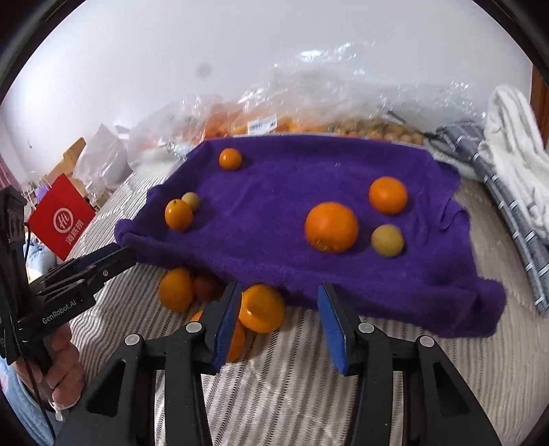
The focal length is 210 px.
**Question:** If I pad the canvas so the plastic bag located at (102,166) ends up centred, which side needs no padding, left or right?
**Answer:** right

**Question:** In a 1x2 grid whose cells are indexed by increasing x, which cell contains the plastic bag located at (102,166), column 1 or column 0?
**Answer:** column 0

